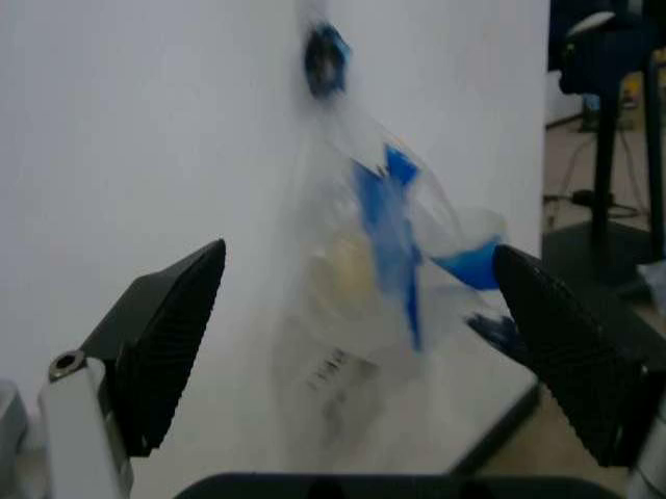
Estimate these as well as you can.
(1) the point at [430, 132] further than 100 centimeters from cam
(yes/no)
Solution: no
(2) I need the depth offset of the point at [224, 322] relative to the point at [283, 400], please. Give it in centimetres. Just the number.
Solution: -6.0
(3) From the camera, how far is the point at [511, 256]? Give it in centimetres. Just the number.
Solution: 11.4
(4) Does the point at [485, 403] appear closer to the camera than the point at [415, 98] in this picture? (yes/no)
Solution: no
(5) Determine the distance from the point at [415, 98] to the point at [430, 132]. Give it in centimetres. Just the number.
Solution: 4.9
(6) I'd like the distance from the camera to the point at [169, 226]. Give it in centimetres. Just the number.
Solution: 32.4
